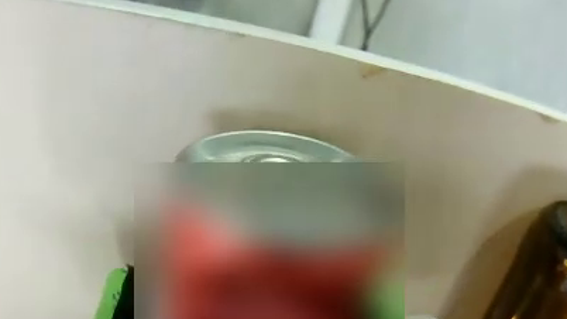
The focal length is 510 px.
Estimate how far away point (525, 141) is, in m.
0.13
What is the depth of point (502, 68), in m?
0.80
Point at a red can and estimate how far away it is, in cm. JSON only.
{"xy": [263, 148], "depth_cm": 13.3}
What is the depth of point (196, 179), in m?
0.11
